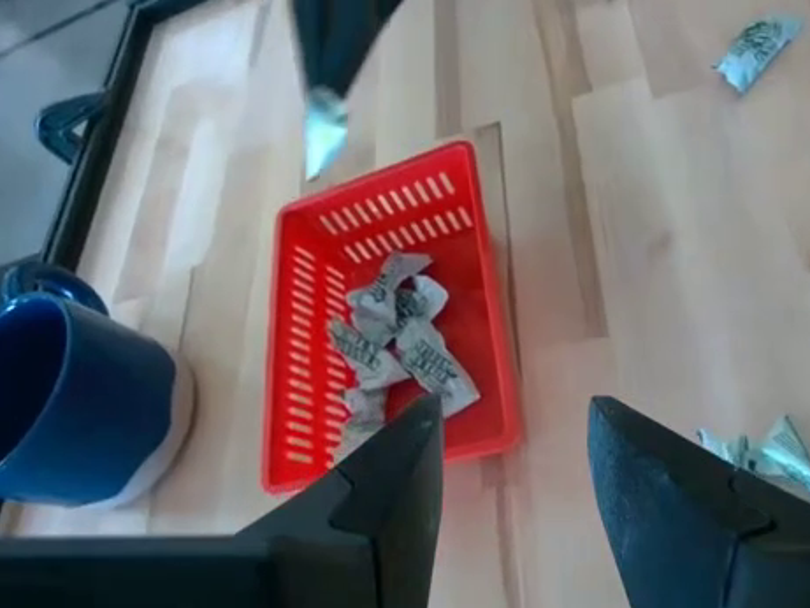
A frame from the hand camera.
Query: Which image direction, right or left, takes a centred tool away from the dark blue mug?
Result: Right
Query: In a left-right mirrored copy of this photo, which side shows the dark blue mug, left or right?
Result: Right
